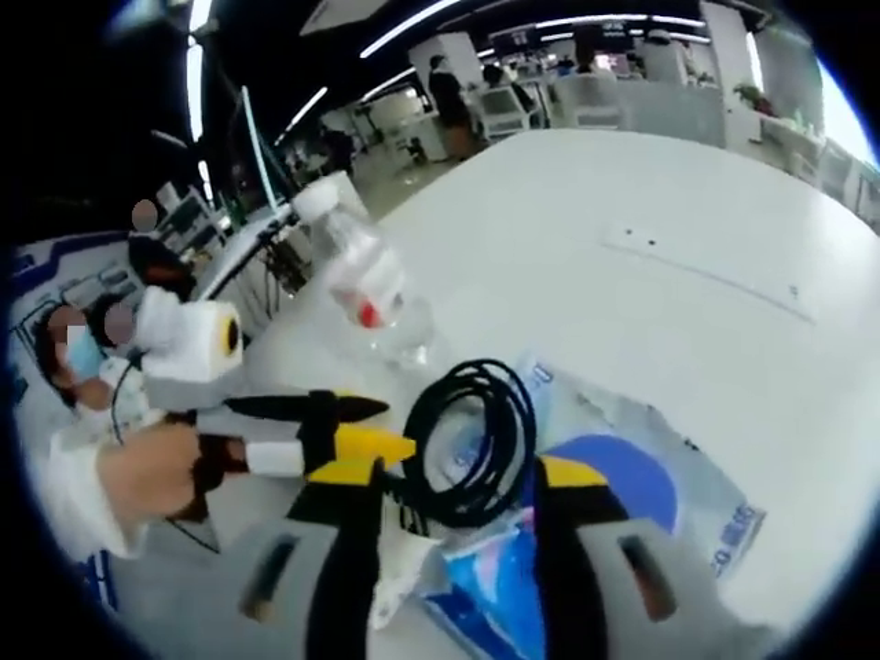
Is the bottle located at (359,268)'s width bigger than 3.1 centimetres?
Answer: yes
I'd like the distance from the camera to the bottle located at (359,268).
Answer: 18.5 centimetres
